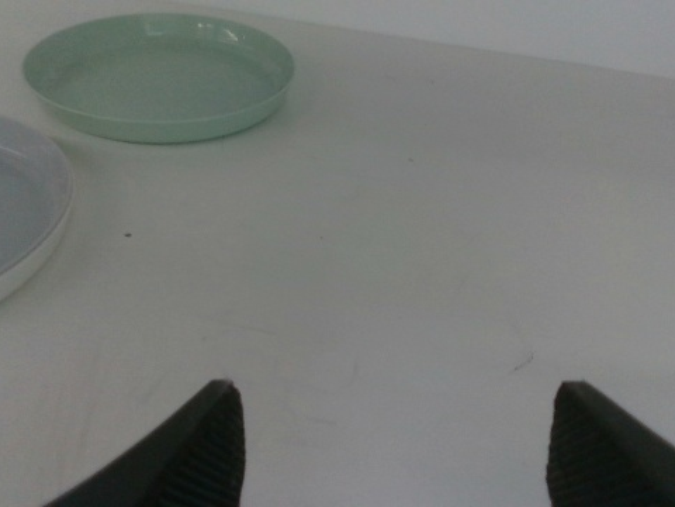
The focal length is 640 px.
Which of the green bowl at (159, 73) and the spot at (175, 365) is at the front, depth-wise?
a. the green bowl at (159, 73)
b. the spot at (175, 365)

b. the spot at (175, 365)

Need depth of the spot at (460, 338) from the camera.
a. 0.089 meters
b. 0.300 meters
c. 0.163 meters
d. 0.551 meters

b. 0.300 meters

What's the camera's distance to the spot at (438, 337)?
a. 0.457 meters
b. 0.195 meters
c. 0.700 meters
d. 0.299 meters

d. 0.299 meters

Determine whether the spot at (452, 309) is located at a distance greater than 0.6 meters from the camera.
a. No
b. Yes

a. No

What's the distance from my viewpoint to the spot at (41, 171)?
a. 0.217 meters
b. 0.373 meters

b. 0.373 meters

